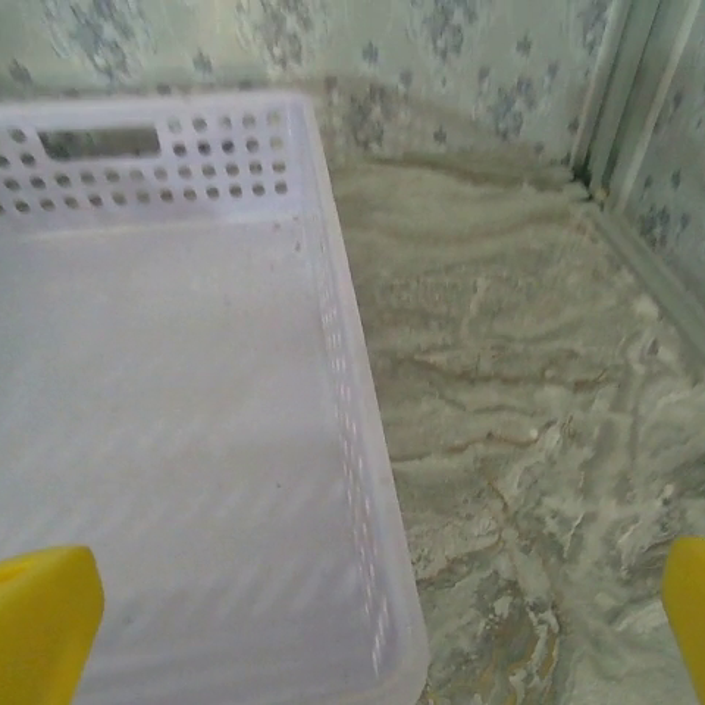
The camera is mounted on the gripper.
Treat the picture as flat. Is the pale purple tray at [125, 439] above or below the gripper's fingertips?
The pale purple tray at [125, 439] appears above the gripper's fingertips in the picture.
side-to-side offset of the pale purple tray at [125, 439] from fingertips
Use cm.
Estimate: 11.6 cm to the left.
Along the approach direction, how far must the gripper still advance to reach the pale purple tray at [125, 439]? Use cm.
Approx. 15.3 cm.
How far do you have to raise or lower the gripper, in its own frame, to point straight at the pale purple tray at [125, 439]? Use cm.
Move the gripper 7.7 cm down.
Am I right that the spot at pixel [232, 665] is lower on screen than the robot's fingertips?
Yes.
